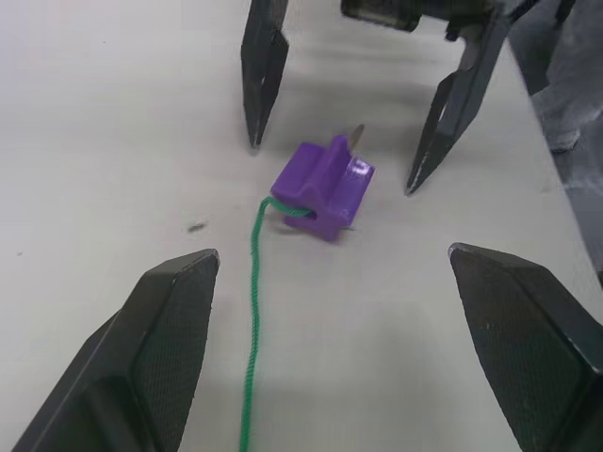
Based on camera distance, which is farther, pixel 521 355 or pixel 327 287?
pixel 327 287

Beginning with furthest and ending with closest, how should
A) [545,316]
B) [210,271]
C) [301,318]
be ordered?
1. [301,318]
2. [210,271]
3. [545,316]

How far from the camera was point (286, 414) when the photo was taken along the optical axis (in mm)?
117

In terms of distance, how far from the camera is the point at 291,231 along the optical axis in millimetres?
154

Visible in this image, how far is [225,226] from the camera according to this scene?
155 mm

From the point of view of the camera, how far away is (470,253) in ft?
0.303

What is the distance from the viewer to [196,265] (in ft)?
0.282

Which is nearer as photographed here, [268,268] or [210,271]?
[210,271]

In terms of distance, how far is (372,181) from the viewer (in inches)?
6.59

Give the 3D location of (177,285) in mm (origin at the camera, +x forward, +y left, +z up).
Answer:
(73, 25, -12)

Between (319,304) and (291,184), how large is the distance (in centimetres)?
4.6

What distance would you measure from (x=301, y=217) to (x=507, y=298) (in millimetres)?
84

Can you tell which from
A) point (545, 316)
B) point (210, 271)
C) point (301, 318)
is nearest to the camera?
point (545, 316)

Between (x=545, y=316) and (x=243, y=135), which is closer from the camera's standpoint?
(x=545, y=316)

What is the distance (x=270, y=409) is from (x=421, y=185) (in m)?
0.110

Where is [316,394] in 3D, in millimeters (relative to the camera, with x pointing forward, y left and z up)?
(120, -5, -55)

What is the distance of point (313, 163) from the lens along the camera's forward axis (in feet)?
0.476

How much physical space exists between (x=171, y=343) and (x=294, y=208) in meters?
0.080

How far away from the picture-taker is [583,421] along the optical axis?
5.8 centimetres

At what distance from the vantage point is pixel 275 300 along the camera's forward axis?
13.8 cm

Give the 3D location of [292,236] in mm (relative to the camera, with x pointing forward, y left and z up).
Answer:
(153, 4, -5)

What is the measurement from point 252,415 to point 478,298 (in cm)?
7.8
